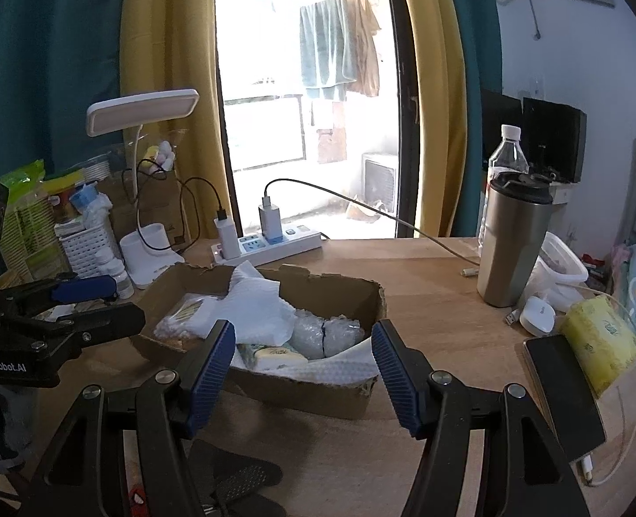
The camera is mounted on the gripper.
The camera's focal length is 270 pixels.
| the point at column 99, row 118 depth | 196 mm. |
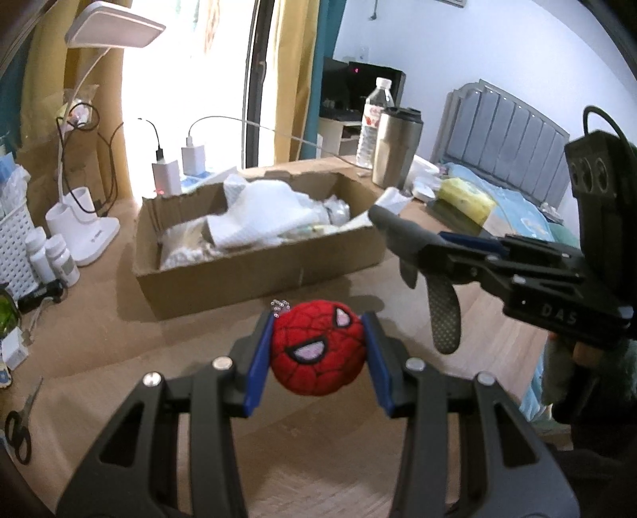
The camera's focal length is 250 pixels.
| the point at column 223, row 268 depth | 178 mm. |
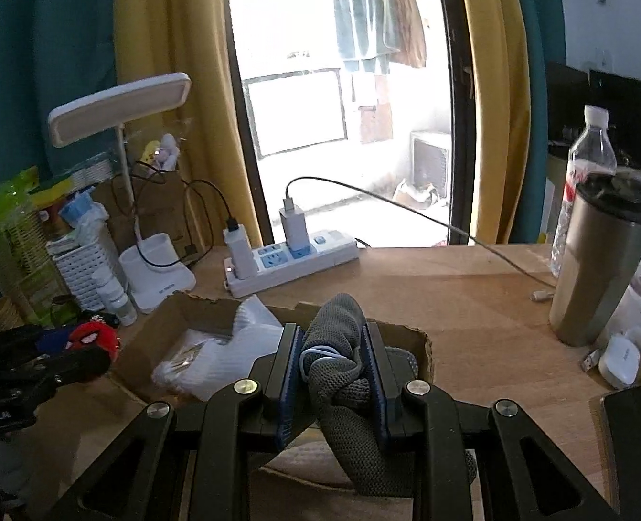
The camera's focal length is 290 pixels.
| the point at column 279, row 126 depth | 1761 mm. |
